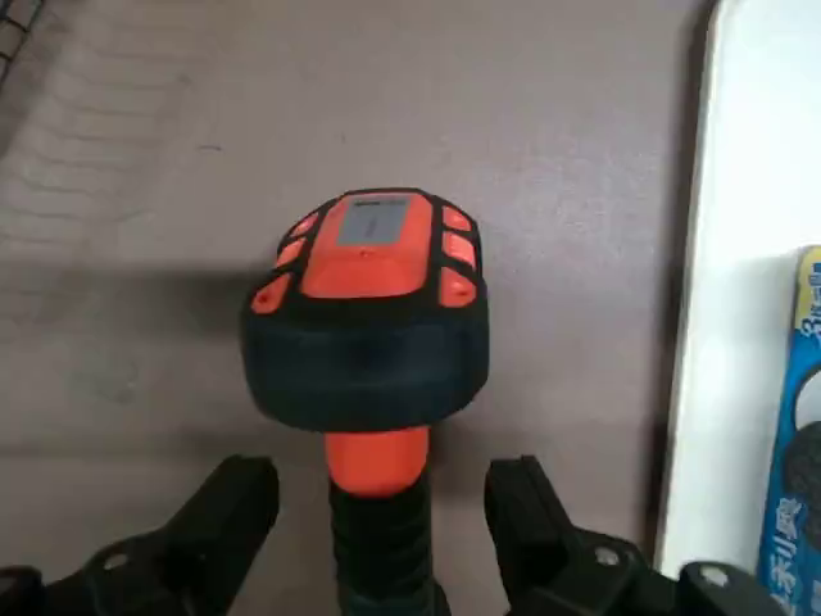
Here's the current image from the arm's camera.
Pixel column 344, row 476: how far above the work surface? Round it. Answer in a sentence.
It's 8 cm up.
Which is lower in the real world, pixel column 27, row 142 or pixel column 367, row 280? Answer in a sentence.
Pixel column 27, row 142 is lower.
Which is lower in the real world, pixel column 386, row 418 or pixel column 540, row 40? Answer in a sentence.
Pixel column 540, row 40 is lower.
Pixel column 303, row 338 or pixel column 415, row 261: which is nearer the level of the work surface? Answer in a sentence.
It's pixel column 415, row 261.
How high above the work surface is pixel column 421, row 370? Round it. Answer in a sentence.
Its height is 9 cm.
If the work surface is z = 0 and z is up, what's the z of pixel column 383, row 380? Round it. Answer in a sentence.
Its height is 9 cm.
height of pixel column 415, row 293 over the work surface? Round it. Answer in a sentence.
It's 8 cm up.
